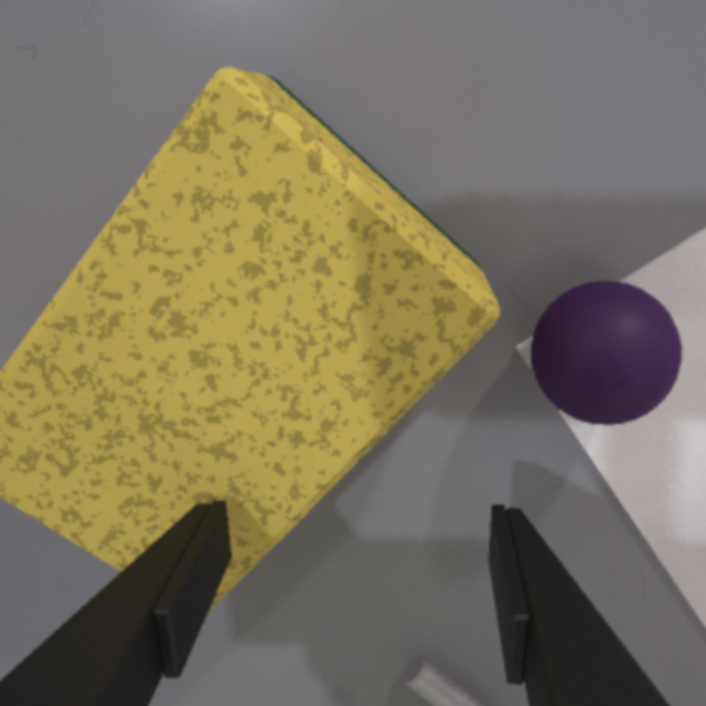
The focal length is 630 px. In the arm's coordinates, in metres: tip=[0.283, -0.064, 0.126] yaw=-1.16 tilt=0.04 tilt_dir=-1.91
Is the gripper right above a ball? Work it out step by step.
Ball: pixel (606, 353)
Spot straight below the gripper: (368, 435)
Offset right in the image ~ 0.043 m
Offset up in the image ~ 0.030 m
Image right, in the arm's axes = (cos(yaw), sin(yaw)) = (cos(-1.16), sin(-1.16)) = (0.399, -0.917)
Image up, in the arm's axes = (-sin(yaw), cos(yaw)) = (0.917, 0.399)
Move = offset right * image right + offset up * image up = 0.043 * (0.399, -0.917) + 0.030 * (0.917, 0.399) = (0.045, -0.027) m
Goal = tip + move = (0.283, -0.064) + (0.045, -0.027) = (0.328, -0.091) m
Length of the move = sqrt(0.045**2 + (-0.027)**2) = 0.052 m
Lined up (within 0.02 m)? 0.052 >= 0.02, so no
